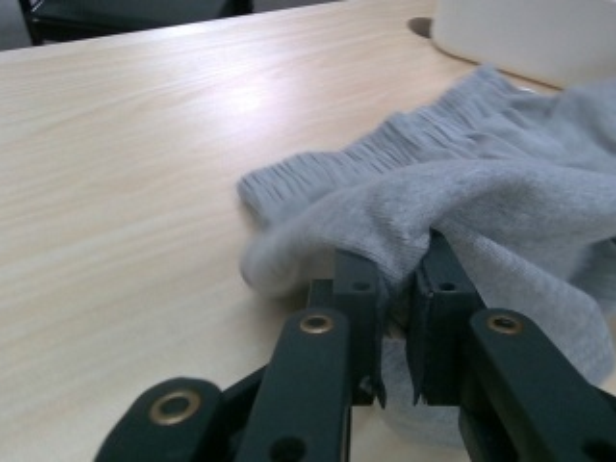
Q1. What's the distance to the point at (282, 314) from the camera position in cm? Format: JSON
A1. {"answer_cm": 23.8}

Q2. What's the distance to the point at (397, 51) from the camera position in cm? Format: JSON
A2. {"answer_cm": 42.3}

Q3. What's the distance to the point at (432, 266) from the camera position in cm? Format: JSON
A3. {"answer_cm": 8.7}

Q4. What's the distance to the point at (436, 212) from the camera position in cm? Format: JSON
A4. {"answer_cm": 10.6}

Q5. What's the distance to the point at (83, 318) from the camera position in cm? Format: JSON
A5. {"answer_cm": 23.0}

